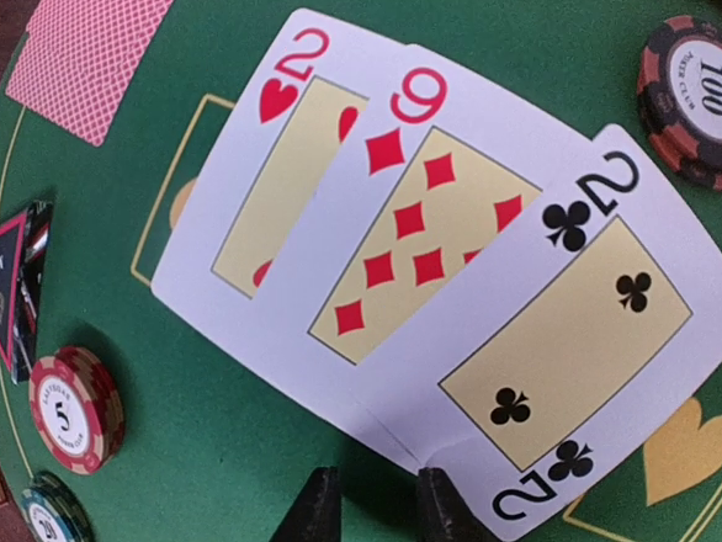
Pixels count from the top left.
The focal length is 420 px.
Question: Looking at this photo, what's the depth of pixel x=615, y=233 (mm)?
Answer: 81 mm

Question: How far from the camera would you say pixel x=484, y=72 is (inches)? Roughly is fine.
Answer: 3 in

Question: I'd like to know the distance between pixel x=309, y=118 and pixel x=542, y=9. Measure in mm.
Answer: 65 mm

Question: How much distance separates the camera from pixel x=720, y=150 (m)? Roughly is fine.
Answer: 0.07 m

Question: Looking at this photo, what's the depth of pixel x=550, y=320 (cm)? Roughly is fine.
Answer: 8 cm

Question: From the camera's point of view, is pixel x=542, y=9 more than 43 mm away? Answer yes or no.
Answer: yes

